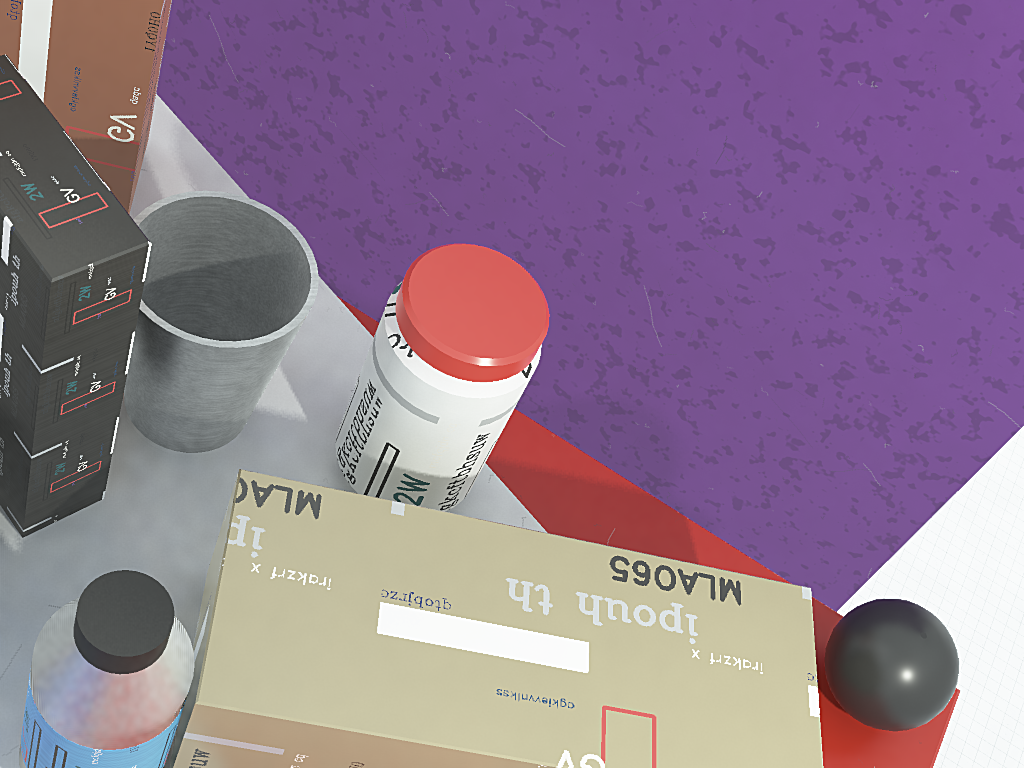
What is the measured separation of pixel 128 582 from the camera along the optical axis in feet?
1.648

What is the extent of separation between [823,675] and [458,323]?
244mm

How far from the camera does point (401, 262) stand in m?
1.117

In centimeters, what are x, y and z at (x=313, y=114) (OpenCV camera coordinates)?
(-13.3, -18.1, 106.1)

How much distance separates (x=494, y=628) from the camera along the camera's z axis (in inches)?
22.58

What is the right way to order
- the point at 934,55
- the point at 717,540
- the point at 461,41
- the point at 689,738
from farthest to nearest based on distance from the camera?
the point at 461,41
the point at 934,55
the point at 717,540
the point at 689,738

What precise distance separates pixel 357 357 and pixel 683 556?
0.573ft

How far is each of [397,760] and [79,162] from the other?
23.2 cm

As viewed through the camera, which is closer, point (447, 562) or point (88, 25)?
point (447, 562)

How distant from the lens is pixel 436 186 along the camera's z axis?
3.450 ft

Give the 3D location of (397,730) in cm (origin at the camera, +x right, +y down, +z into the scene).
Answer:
(-3.9, 11.8, 54.0)

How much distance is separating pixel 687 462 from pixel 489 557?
542mm

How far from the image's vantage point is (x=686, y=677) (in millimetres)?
586

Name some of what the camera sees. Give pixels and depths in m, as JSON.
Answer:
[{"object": "ball", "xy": [891, 664], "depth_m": 0.658}, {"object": "bottle", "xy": [108, 678], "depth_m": 0.500}]

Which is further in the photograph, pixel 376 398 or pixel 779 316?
pixel 779 316

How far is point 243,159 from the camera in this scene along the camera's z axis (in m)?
1.123

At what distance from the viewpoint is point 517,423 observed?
0.735 meters

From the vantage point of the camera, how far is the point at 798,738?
58.5 centimetres
